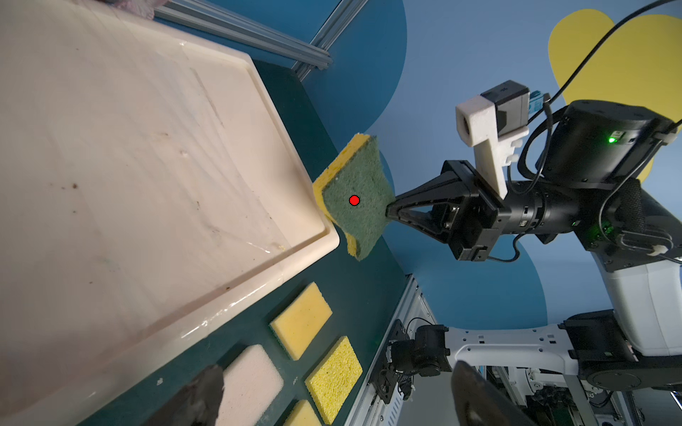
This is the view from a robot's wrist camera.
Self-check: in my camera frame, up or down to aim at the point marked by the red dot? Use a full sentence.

For the fingers to point right at the point marked by the red dot, the wrist-cam view says move up.

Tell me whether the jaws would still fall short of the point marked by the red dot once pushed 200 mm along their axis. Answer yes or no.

no

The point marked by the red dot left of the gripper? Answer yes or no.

no

